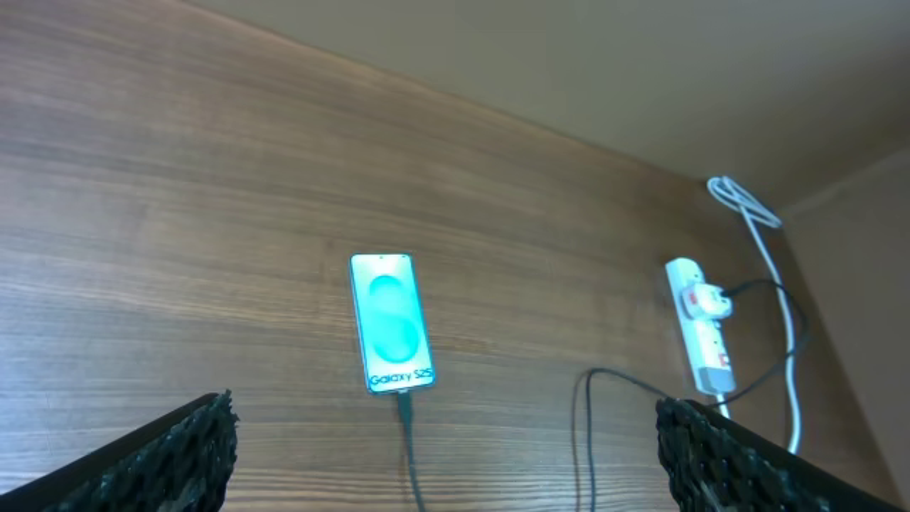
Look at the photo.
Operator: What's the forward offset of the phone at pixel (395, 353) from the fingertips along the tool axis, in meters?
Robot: 0.295 meters
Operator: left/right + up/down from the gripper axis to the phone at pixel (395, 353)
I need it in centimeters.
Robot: Left: 5.9 centimeters, down: 21.2 centimeters
